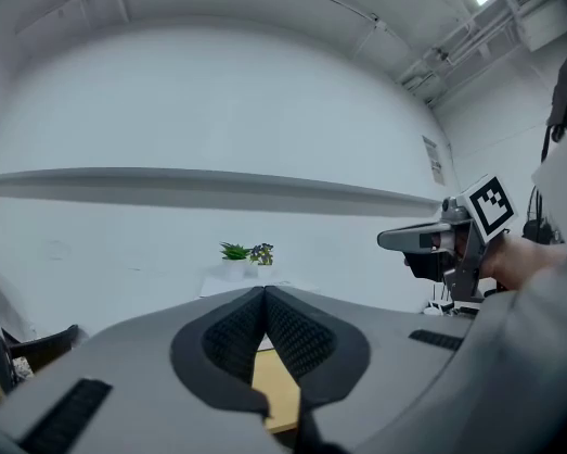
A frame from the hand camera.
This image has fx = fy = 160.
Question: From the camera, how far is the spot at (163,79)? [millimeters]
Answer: 577

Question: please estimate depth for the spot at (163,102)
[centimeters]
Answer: 58.6

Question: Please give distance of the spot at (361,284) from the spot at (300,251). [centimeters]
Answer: 57.4

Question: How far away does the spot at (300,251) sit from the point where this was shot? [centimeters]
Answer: 98.7

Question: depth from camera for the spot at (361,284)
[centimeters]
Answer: 115.6

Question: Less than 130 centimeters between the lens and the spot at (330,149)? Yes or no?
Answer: Yes.

